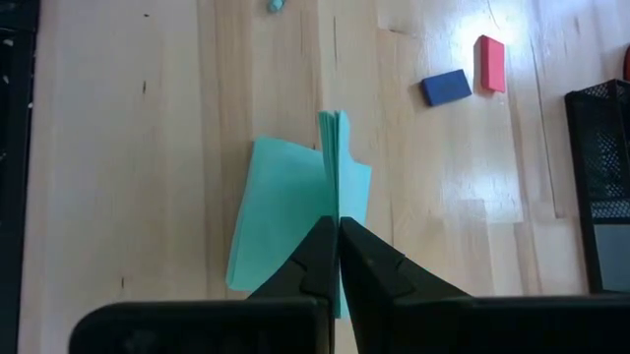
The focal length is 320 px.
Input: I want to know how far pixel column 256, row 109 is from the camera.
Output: 17.9 cm
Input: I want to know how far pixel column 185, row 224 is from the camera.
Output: 15.7 cm
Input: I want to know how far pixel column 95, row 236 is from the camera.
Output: 14.1 cm
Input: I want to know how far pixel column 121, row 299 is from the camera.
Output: 14.2 cm
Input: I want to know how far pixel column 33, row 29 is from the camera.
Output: 14.1 cm
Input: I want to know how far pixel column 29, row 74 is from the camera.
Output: 13.9 cm
